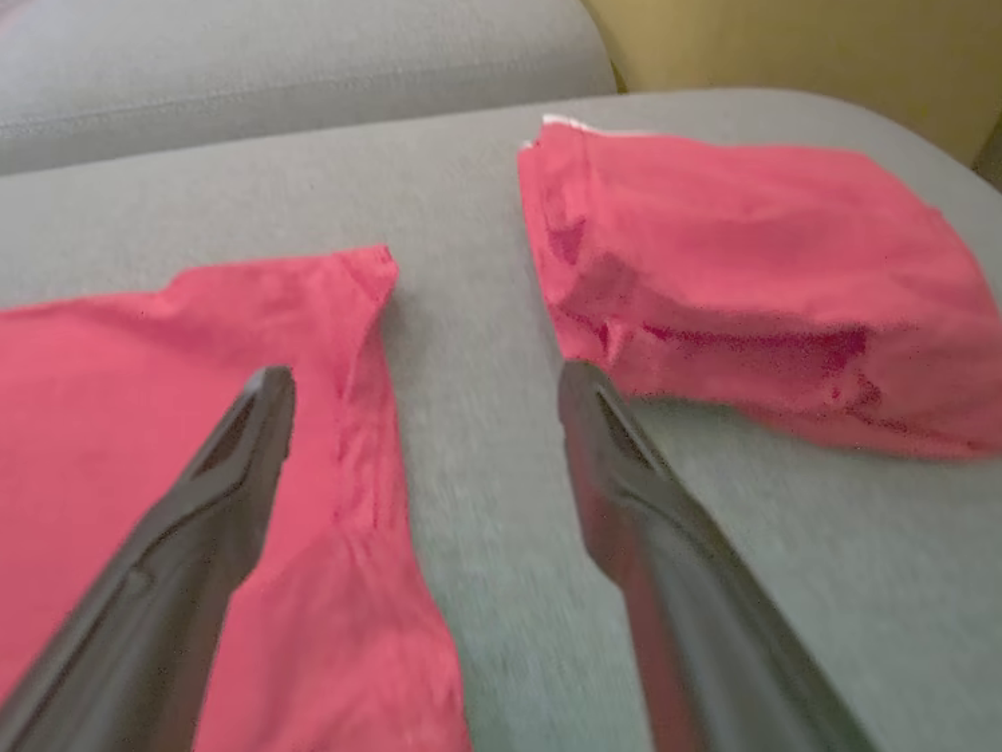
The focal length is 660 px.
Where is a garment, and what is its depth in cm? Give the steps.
Pixel: (764, 286)
Endpoints: (536, 263), (1001, 318)
Span in pixels = sqrt((1001 - 536)^2 + (318 - 263)^2) = 468 px
Actual span: about 13.6 cm
Distance = focal length * actual span / span in pixels = 660 * 13.6 / 468 = 19.2 cm
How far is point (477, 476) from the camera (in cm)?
20.2
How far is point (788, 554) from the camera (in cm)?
18.3
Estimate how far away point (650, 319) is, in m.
0.19
